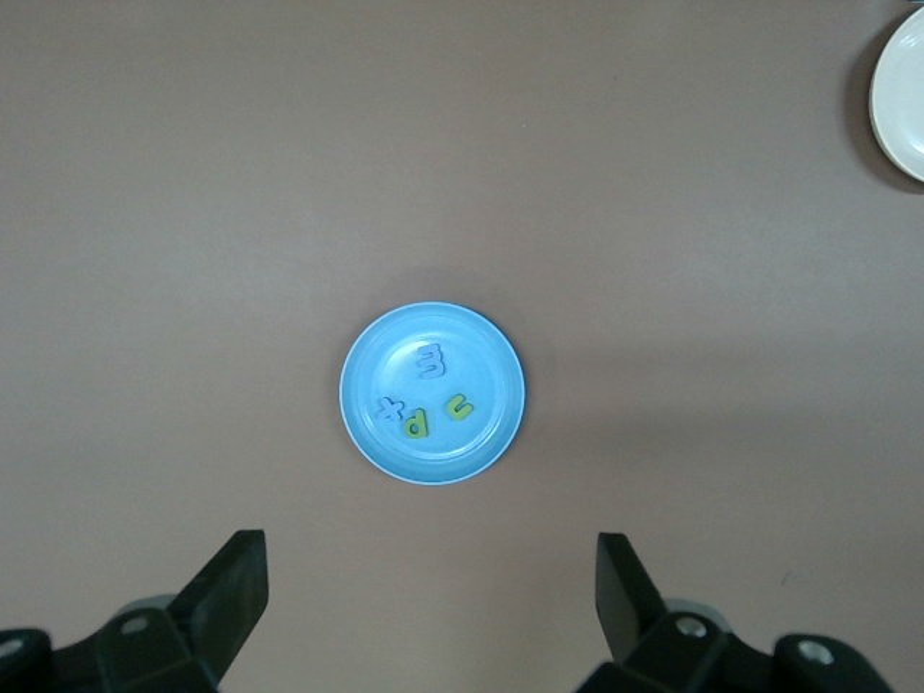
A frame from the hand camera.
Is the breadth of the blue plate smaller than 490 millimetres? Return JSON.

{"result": true}

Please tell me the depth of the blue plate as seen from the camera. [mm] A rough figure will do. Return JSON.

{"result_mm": 624}

